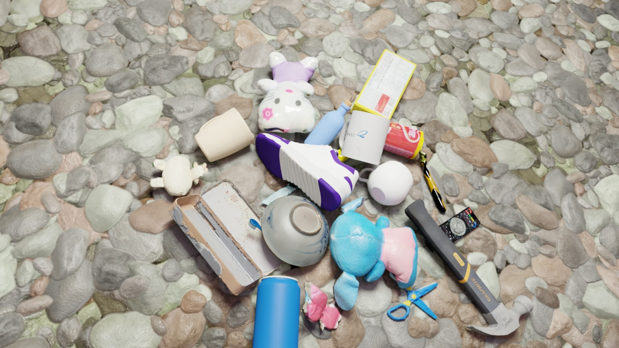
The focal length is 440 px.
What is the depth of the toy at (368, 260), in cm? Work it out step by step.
Edges: (351, 201), (350, 309)
True size across the view ≈ 21.3 cm
Size in the image = √((351 − 350)² + (309 − 201)²) = 108 px
Depth = focal length × true size ÷ size in the image = 440 × 21.3 ÷ 108 = 86.8 cm
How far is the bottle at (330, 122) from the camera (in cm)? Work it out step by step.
Edges: (348, 101), (314, 144)
True size across the view ≈ 12.1 cm
Size in the image = √((348 − 314)² + (144 − 101)²) = 55 px
Depth = focal length × true size ÷ size in the image = 440 × 12.1 ÷ 55 = 96.8 cm
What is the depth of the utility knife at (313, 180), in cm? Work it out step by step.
Edges: (282, 144), (350, 194)
True size across the view ≈ 18.2 cm
Size in the image = √((350 − 282)² + (194 − 144)²) = 84 px
Depth = focal length × true size ÷ size in the image = 440 × 18.2 ÷ 84 = 95.3 cm
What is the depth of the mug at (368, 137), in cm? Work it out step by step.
Edges: (370, 113), (357, 160)
True size across the view ≈ 10.5 cm
Size in the image = √((370 − 357)² + (160 − 113)²) = 49 px
Depth = focal length × true size ÷ size in the image = 440 × 10.5 ÷ 49 = 94.3 cm
